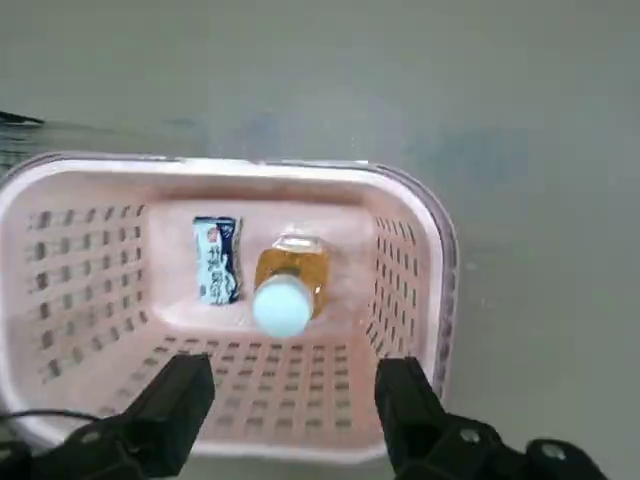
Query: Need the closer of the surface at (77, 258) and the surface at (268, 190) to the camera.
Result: The surface at (77, 258), by the look of it.
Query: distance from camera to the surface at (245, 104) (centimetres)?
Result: Estimated at 38.9 centimetres.
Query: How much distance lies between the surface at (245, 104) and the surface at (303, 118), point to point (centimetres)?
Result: ~6.0 centimetres
